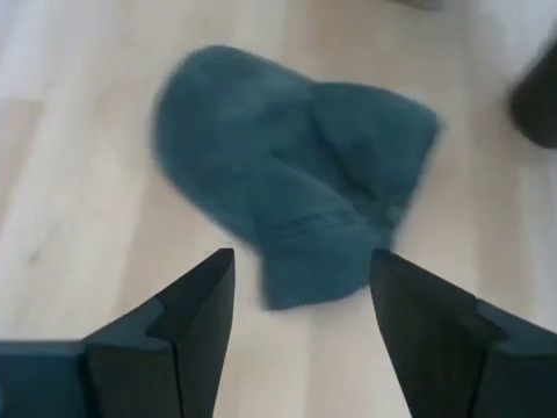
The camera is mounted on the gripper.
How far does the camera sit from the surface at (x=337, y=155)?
Estimated at 286 mm.
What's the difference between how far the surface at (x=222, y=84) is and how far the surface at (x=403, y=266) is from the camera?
Looks like 195 mm.
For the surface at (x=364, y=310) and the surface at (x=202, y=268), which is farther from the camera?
Probably the surface at (x=364, y=310).
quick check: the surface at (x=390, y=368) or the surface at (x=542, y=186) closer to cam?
Should be the surface at (x=390, y=368).
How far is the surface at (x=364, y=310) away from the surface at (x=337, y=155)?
Estimated: 121 mm.
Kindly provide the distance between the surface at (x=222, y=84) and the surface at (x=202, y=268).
227 mm
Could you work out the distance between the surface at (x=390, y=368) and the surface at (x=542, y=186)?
Approximately 230 mm.
